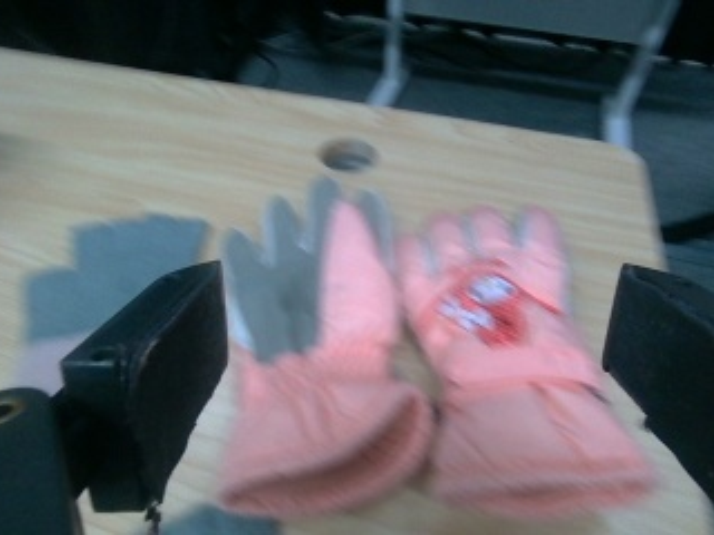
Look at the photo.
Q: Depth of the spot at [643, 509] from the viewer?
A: 23.1cm
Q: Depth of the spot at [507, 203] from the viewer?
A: 38.0cm
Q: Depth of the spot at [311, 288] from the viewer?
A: 27.0cm
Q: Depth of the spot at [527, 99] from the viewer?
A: 162.8cm
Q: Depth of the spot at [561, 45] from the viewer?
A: 185.8cm
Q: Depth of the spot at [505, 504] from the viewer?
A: 22.3cm
